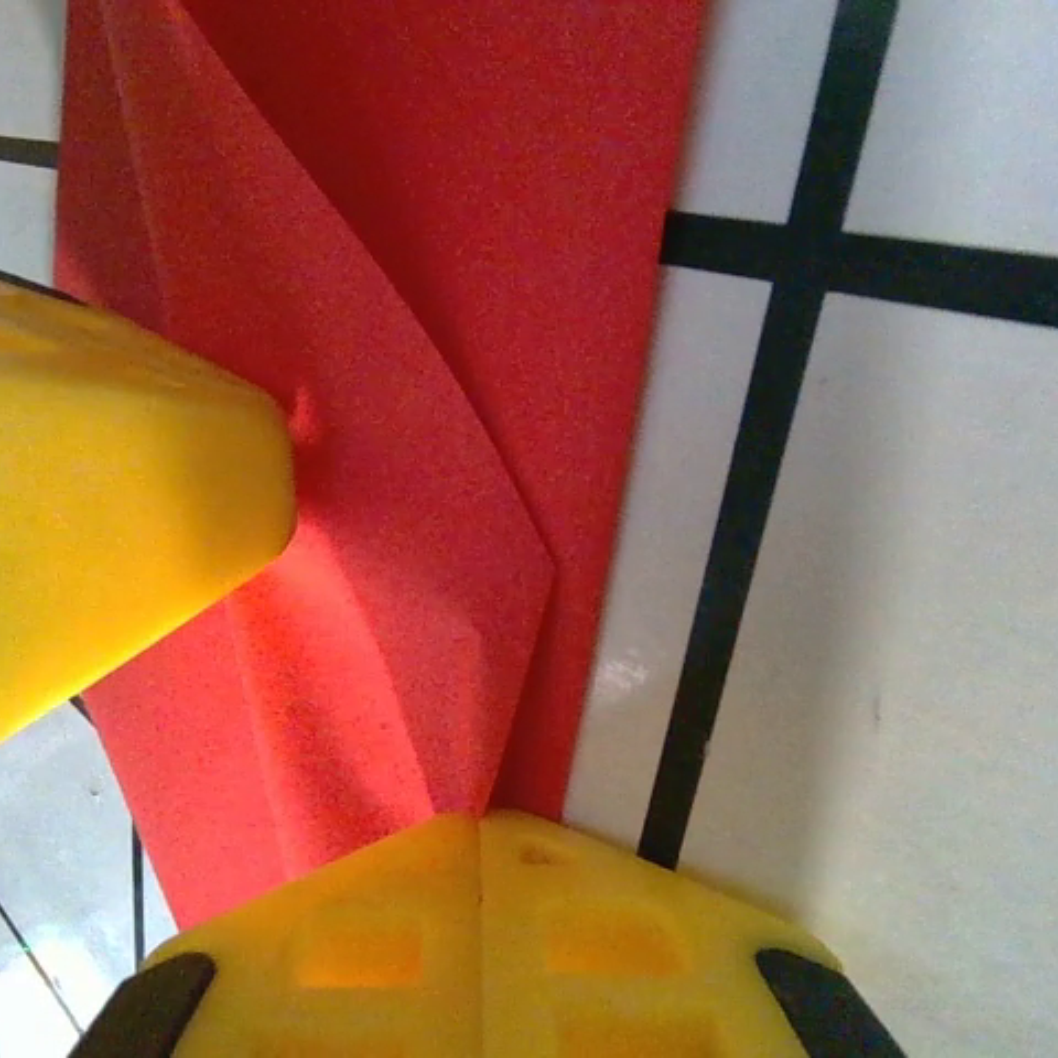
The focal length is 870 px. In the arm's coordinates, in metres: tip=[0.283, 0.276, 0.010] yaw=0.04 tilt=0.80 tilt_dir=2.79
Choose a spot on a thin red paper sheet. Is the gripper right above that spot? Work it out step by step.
Thin red paper sheet: at (386, 208)
Where the gripper would land: (492, 850)
Offset right in the picture ≈ -0.008 m
Offset up in the picture ≈ 0.067 m
Picture right, in the arm's axes = (cos(yaw), sin(yaw)) = (cos(0.04), sin(0.04)) = (0.999, 0.040)
Picture up, in the arm's axes = (-sin(yaw), cos(yaw)) = (-0.040, 0.999)
Move = offset right * picture right + offset up * picture up = -0.008 * (0.999, 0.040) + 0.067 * (-0.040, 0.999) = (-0.011, 0.067) m
Goal = tip + move = (0.283, 0.276) + (-0.011, 0.067) = (0.272, 0.343) m
Length of the move = sqrt((-0.011)^2 + 0.067^2) = 0.068 m
Lined up (within 0.02 m)? 0.068 >= 0.02, so no
